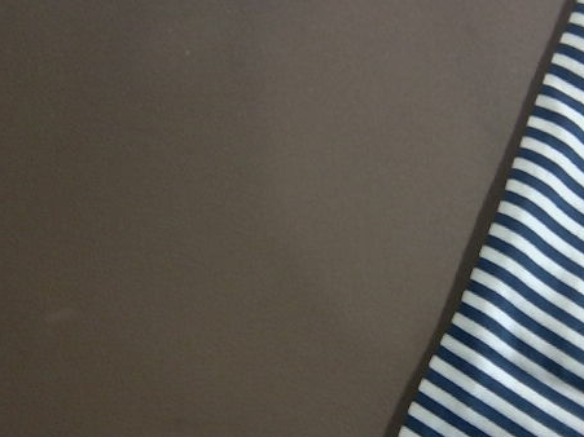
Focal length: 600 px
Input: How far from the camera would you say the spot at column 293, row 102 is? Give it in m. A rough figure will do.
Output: 0.17
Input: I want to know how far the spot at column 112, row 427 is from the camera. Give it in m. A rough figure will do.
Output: 0.16
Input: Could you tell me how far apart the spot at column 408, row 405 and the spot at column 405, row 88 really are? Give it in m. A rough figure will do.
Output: 0.09
